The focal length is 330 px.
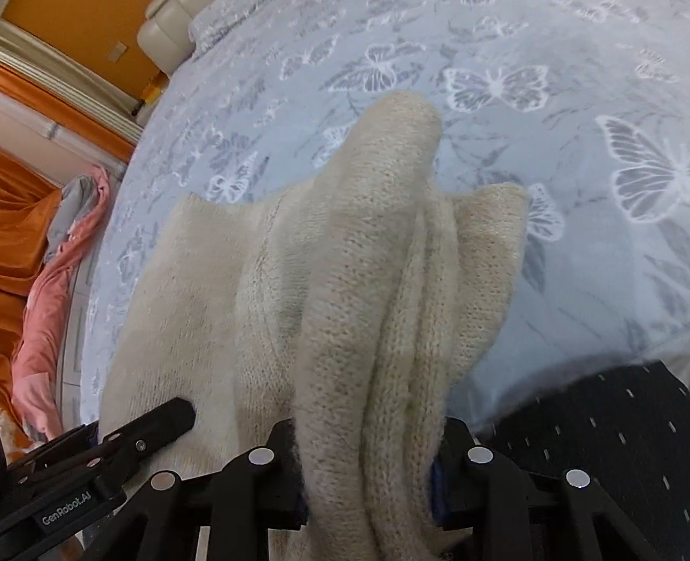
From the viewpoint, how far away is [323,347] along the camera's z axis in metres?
0.081

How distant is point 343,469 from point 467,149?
276 millimetres

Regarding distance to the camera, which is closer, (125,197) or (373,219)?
(373,219)

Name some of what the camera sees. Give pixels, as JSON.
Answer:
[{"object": "pink-grey cloth", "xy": [51, 295]}, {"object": "beige headboard", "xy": [179, 12]}, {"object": "dark dotted fabric", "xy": [622, 450]}]

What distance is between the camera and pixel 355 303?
83 mm

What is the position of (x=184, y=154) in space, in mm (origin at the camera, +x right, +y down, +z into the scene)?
(-369, -294, 658)

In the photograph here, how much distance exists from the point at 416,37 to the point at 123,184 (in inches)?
43.57

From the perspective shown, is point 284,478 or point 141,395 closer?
point 284,478

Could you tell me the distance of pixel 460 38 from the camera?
33.0 centimetres

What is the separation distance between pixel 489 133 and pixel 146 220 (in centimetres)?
68.8

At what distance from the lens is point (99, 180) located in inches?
65.39

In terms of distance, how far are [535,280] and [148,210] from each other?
30.06 inches

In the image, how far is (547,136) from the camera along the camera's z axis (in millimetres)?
227

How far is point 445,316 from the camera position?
9.1cm

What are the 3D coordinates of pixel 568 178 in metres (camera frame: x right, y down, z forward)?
(0.171, -0.085, 0.207)

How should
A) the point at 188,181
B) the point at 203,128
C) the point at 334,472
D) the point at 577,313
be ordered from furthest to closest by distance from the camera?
1. the point at 203,128
2. the point at 188,181
3. the point at 577,313
4. the point at 334,472

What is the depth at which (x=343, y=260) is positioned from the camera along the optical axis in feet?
0.279

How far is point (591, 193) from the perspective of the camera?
7.57 inches
